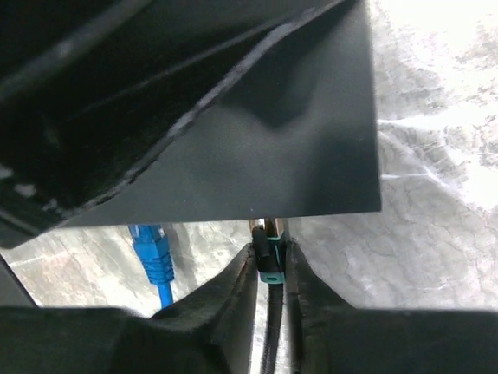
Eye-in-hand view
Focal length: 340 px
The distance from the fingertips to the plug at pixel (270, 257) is 17 mm.
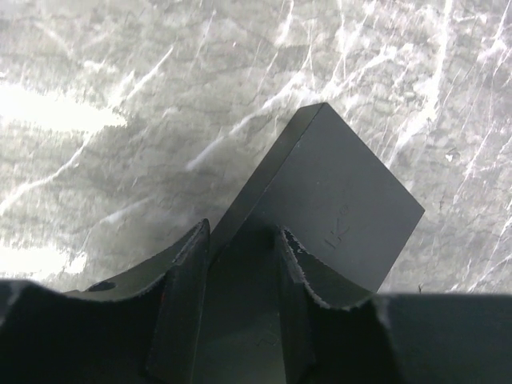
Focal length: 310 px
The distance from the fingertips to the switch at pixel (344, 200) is 57 mm.
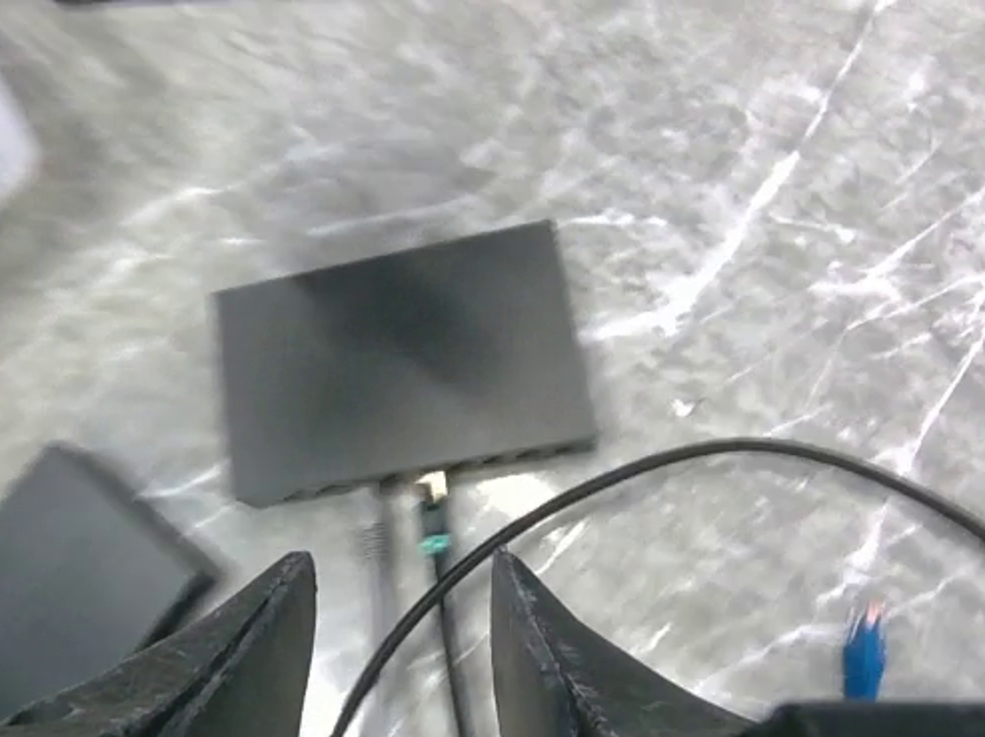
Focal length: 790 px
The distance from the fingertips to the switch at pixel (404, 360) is 202 mm.
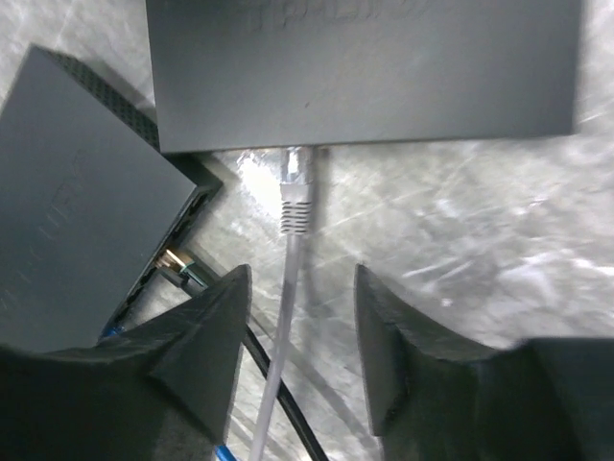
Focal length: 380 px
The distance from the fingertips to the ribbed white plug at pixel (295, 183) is 41 mm.
